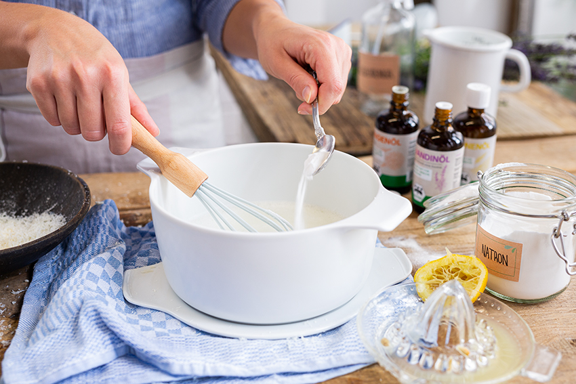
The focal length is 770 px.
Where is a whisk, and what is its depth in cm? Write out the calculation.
Position in the image: (200, 185)
Edge pixels: (132, 136), (291, 229)
Size in the image = √((291 - 132)² + (229 - 136)²) = 184 px
Physical size ≈ 16.7 cm
Distance = focal length × physical size / size in the image = 770 × 16.7 / 184 = 69.9 cm
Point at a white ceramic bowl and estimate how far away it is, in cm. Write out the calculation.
Position in the image: (272, 254)
Edge pixels: (158, 244), (408, 214)
Size in the image = √((408 - 158)² + (244 - 214)²) = 252 px
Physical size ≈ 21.1 cm
Distance = focal length × physical size / size in the image = 770 × 21.1 / 252 = 64.5 cm
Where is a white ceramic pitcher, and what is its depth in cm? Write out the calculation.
Position in the image: (469, 66)
Edge pixels: (428, 78), (523, 53)
Size in the image = √((523 - 428)² + (78 - 53)²) = 98 px
Physical size ≈ 13.4 cm
Distance = focal length × physical size / size in the image = 770 × 13.4 / 98 = 105.3 cm
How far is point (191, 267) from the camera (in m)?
0.637
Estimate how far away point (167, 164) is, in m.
0.691
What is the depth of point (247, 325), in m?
0.659
